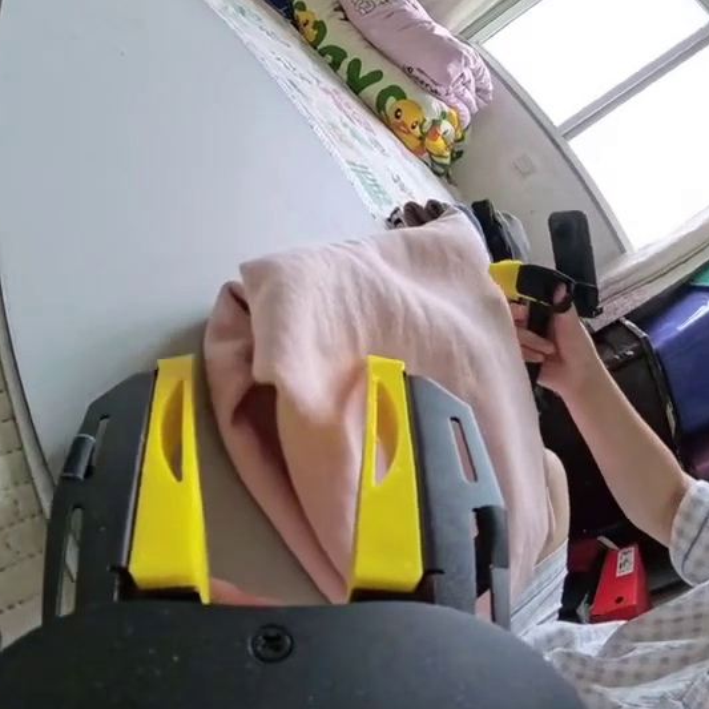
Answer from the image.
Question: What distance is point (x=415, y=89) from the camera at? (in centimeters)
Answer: 119.4

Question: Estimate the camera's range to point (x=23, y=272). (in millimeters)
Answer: 125

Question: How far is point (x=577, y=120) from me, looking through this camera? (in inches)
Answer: 64.5

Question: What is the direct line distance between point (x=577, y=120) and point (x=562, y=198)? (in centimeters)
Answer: 53.4

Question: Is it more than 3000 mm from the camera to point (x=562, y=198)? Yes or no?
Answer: no

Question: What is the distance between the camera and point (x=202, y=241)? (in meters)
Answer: 0.220

